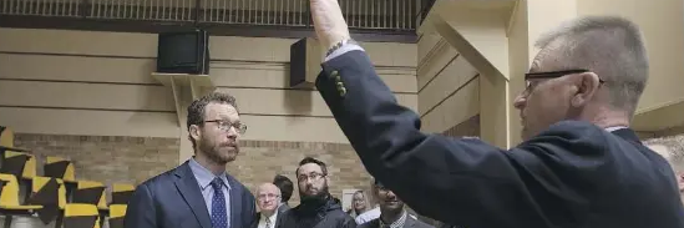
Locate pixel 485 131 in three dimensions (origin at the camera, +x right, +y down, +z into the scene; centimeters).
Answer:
(126, 15, 617)

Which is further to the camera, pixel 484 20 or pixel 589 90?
pixel 484 20

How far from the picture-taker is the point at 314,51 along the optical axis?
9.19 metres

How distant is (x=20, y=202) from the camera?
24.2ft

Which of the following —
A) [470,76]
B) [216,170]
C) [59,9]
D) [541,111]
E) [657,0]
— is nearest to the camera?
[541,111]

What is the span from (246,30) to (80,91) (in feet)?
7.67

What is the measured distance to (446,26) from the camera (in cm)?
572

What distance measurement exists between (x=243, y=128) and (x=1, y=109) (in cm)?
823

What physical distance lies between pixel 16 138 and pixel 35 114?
0.40 m

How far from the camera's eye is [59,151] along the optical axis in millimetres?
9194

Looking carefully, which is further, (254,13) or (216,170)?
(254,13)

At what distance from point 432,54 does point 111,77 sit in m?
4.27

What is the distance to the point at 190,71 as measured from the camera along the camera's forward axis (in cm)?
895

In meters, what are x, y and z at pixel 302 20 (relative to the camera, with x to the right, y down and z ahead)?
(-0.55, -1.30, 9.79)

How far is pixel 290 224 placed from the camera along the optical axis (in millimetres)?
3463

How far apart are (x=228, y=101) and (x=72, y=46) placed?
793 centimetres

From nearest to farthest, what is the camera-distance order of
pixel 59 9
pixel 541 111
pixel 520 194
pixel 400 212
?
1. pixel 520 194
2. pixel 541 111
3. pixel 400 212
4. pixel 59 9

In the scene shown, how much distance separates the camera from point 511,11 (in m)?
5.41

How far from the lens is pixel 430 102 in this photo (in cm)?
872

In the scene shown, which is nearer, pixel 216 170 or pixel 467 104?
pixel 216 170

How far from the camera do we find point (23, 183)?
7584mm

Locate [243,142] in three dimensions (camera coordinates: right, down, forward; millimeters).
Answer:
(-1294, 377, 9282)

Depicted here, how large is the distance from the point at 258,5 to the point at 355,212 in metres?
4.75
